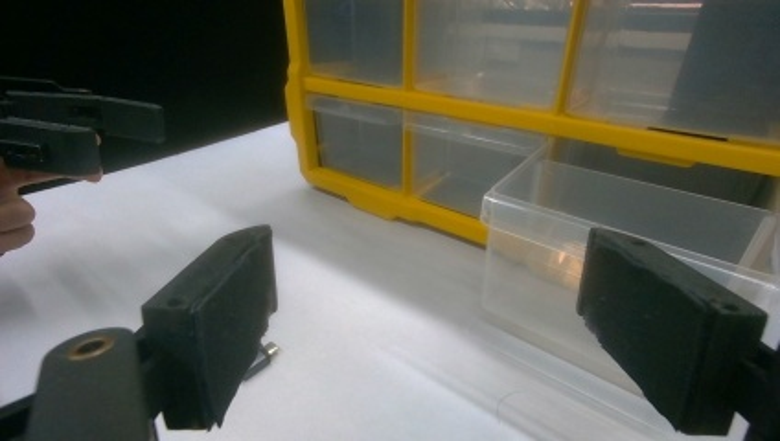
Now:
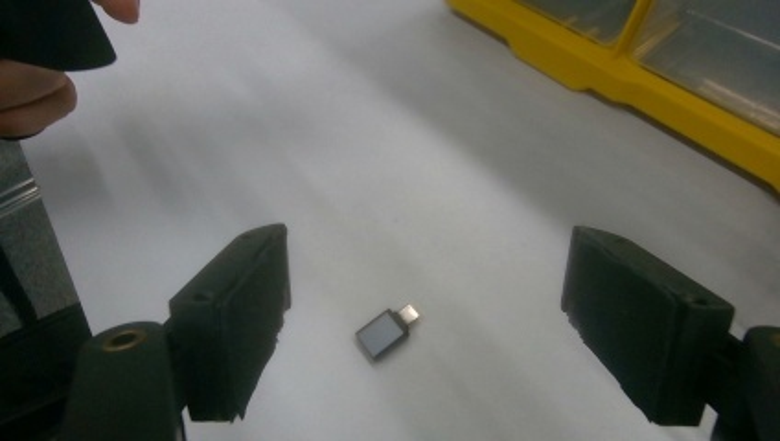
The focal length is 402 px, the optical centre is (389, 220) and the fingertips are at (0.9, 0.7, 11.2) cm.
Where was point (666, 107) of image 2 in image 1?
[438, 219]
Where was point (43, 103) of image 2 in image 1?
[12, 233]
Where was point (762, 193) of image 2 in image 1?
[491, 254]
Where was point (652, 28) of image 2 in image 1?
[425, 181]
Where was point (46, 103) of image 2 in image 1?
[14, 234]
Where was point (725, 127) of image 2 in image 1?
[468, 223]
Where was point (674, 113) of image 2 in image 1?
[443, 221]
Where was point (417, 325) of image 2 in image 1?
[276, 354]
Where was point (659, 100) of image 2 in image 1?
[433, 215]
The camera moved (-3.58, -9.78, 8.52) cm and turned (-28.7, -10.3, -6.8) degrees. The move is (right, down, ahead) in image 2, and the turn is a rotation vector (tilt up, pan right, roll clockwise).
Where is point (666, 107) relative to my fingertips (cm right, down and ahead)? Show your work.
Match in image 1: (438, 219)
Lens distortion: small
With the camera's turn undone = (438, 219) rotated by (28.7, 10.3, 6.8) degrees = (541, 6)
Shift in x = 541 − 666 = -125 px
Pixels from centre = 541 − 389 = 152 px
Depth = (focal length × move right − pixels from centre × move ahead) ÷ shift = (402 × (-3.58) − 152 × 8.52) ÷ (-125) = (-1439.16 − 1295.04) ÷ (-125) = -2734.2 ÷ (-125) = 21.9 cm
Right of the camera ≈ 15.3 cm
Down from the camera ≈ -6.2 cm
From the fingertips = (right, down, depth) − fingertips = (15.3, -6.2, 21.9) − (0.9, 0.7, 11.2) = (14.4, -6.9, 10.7) cm
Would the fingertips close on that exact spot? no
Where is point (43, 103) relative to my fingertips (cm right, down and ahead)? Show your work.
Match in image 1: (12, 233)
Lens distortion: small
With the camera's turn undone = (12, 233) rotated by (28.7, 10.3, 6.8) degrees = (103, -13)
Shift in y = -13 − 103 = -116 px
Pixels from centre = -13 − 220 = -233 px
Depth = (focal length × move down − pixels from centre × move ahead) ÷ shift = (402 × (-9.78) − (-233) × 8.52) ÷ (-116) = (-3931.56 − (-1985.16)) ÷ (-116) = -1946.4 ÷ (-116) = 16.8 cm
Right of the camera ≈ -14.7 cm
Down from the camera ≈ -4.9 cm
From the fingertips = (right, down, depth) − fingertips = (-14.7, -4.9, 16.8) − (0.9, 0.7, 11.2) = (-15.6, -5.6, 5.6) cm
Would the fingertips close on that exact spot? no
